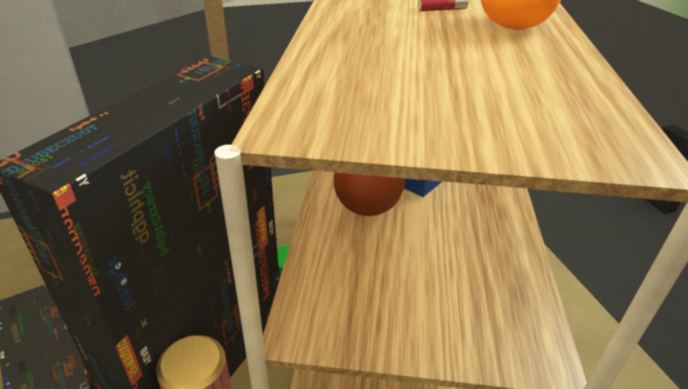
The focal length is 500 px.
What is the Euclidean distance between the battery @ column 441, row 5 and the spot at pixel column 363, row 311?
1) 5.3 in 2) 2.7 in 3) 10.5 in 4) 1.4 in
3
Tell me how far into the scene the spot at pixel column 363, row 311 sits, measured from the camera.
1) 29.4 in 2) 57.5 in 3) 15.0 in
3
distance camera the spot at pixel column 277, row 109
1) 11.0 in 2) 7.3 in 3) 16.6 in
1
